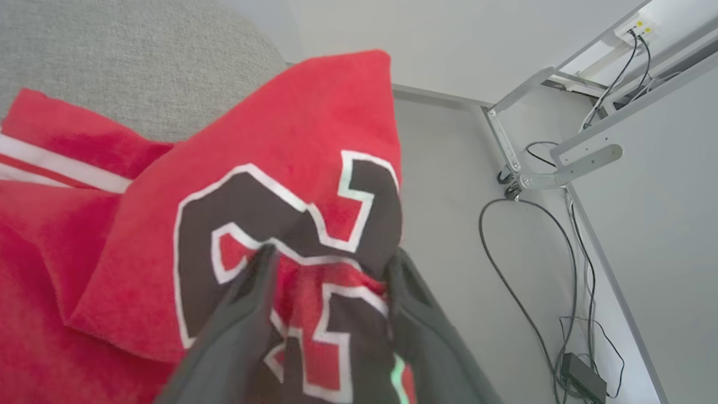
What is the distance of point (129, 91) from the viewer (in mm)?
201

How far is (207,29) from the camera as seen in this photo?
0.877 ft

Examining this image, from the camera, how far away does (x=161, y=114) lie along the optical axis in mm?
207

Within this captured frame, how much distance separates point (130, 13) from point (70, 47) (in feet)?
0.183

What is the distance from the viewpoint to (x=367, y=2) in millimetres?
629

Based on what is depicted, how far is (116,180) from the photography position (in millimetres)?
162

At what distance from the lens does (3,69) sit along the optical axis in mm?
163

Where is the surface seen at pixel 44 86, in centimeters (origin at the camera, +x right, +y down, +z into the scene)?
(-17.2, -6.4, 17.2)

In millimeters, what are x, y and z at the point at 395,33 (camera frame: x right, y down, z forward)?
(74, -346, 723)

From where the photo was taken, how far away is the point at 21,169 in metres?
0.143

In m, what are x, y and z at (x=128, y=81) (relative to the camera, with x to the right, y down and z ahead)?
(-0.143, -0.075, 0.202)

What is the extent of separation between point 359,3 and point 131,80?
20.64 inches

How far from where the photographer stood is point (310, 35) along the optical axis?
2.123 ft

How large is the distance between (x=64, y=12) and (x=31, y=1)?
18mm

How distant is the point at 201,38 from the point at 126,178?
0.151 metres

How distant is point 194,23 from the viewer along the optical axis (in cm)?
26.1
